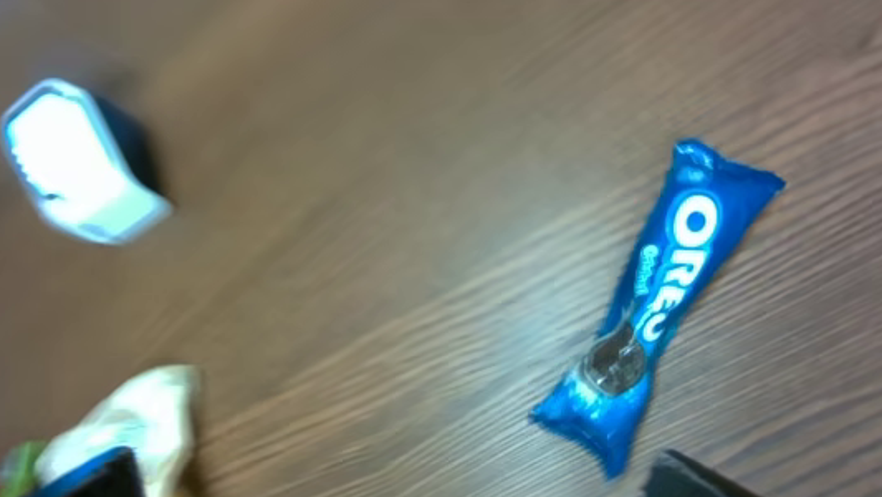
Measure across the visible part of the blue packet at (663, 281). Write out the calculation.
True size ≈ 17.8 cm
Endpoints: (575, 439), (731, 162)
Size in pixels = √((731 − 575)² + (439 − 162)²) = 318 px
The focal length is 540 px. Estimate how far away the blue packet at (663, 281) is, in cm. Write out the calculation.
Distance from the camera = focal length × true size / size in pixels = 540 × 17.8 / 318 = 30.2 cm
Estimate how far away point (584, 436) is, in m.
0.309
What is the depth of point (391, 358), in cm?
39.4
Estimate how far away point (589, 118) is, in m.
0.363
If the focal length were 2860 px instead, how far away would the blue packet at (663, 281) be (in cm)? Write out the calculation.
Distance from the camera = focal length × true size / size in pixels = 2860 × 17.8 / 318 = 160.1 cm
